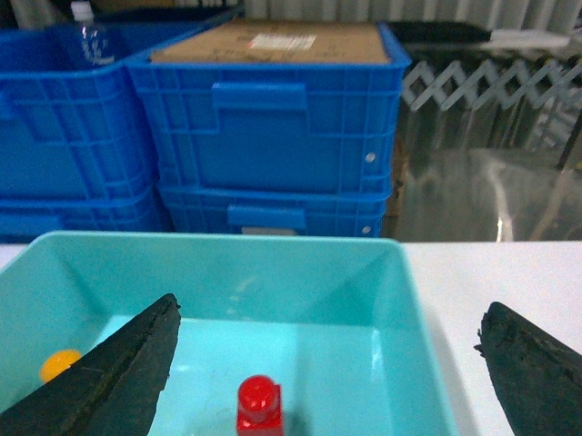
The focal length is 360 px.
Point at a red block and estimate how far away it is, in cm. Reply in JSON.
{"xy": [259, 405], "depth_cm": 23.5}
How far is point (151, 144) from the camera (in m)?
0.495
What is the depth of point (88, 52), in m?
0.661
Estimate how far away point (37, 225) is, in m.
0.476
